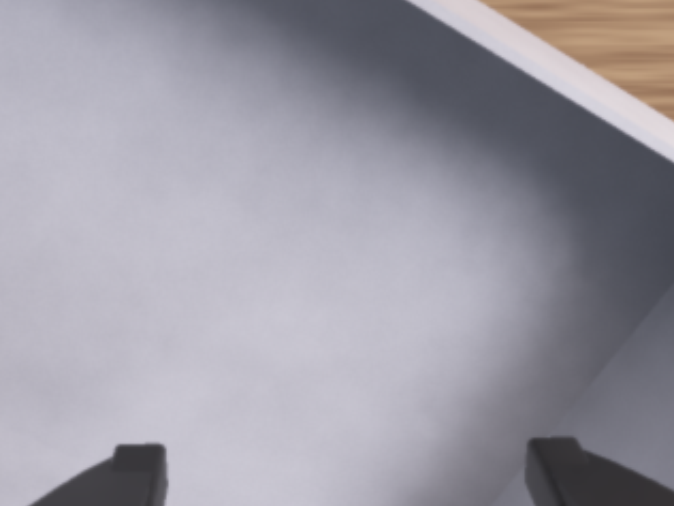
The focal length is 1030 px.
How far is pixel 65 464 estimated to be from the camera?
0.876 ft

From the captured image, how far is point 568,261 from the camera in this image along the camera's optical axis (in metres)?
0.26

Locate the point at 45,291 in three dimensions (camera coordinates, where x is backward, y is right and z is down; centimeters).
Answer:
(-25.0, -7.1, 0.9)

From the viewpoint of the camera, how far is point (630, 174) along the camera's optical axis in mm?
251

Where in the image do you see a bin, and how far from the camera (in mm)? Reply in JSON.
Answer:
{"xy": [154, 218], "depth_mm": 245}

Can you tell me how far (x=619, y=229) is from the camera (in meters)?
0.26

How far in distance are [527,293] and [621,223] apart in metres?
0.03

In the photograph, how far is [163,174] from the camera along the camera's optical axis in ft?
0.79

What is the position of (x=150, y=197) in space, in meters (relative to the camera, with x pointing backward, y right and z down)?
(-0.242, -0.044, -0.013)

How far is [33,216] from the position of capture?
242 millimetres

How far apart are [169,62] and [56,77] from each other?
25 mm

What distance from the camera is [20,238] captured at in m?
0.24

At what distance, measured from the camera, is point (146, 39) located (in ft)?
0.74
